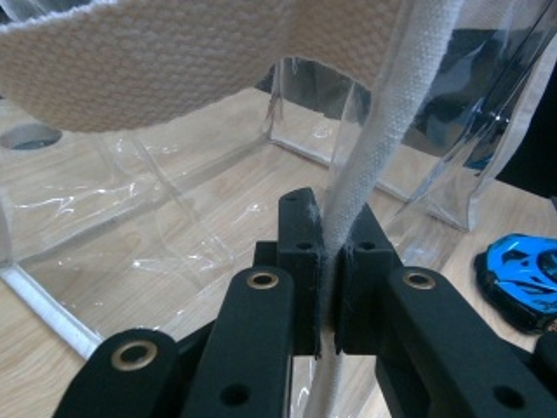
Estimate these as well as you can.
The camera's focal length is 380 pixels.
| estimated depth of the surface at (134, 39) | 6.3 centimeters |
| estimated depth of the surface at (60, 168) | 30.5 centimeters |
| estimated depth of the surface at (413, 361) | 6.0 centimeters |
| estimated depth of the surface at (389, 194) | 32.8 centimeters |
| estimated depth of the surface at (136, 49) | 6.4 centimeters |
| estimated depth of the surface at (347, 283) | 7.9 centimeters |
